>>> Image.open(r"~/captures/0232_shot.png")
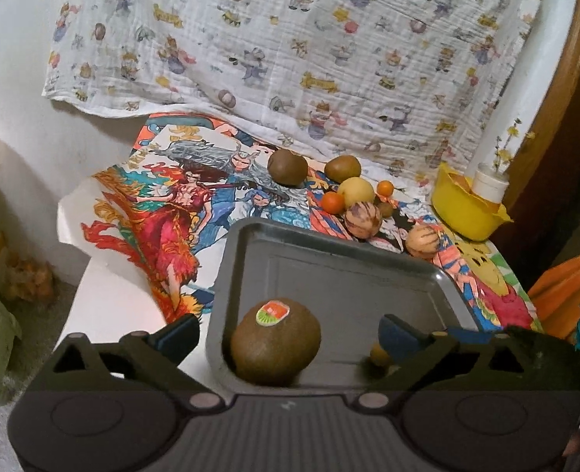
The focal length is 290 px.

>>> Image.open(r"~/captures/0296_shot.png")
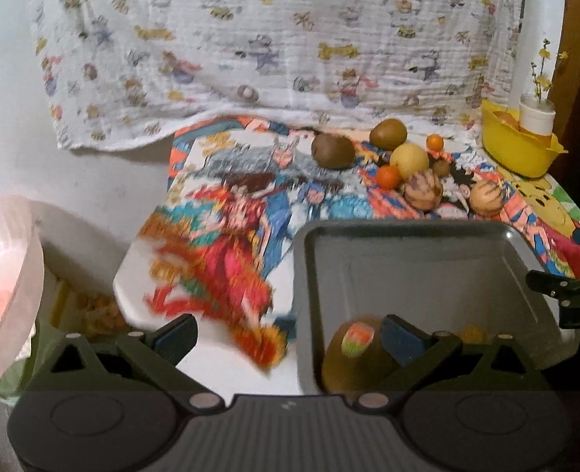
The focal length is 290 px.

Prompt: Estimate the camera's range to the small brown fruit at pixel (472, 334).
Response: 18.9 cm

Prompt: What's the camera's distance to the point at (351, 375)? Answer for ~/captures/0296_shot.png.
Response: 16.3 cm

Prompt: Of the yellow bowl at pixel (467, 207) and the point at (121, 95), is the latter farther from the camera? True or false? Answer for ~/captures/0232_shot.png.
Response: false

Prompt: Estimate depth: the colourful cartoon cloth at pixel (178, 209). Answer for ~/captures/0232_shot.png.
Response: 28.9 cm

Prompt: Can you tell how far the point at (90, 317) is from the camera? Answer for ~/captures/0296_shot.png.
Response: 77.2 cm

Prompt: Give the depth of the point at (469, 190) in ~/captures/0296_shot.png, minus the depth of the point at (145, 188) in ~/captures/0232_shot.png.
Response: 10.4 cm

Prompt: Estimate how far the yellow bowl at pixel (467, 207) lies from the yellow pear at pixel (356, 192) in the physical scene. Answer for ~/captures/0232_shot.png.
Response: 28.1 cm

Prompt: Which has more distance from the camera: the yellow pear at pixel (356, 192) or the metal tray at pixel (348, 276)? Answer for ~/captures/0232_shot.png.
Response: the yellow pear

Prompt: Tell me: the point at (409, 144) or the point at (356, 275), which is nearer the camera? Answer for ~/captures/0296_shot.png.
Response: the point at (356, 275)

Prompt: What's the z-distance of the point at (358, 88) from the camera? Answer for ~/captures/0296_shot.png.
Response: 46.2 cm

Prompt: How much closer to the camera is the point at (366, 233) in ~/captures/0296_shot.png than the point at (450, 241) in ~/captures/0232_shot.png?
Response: 13.5 cm

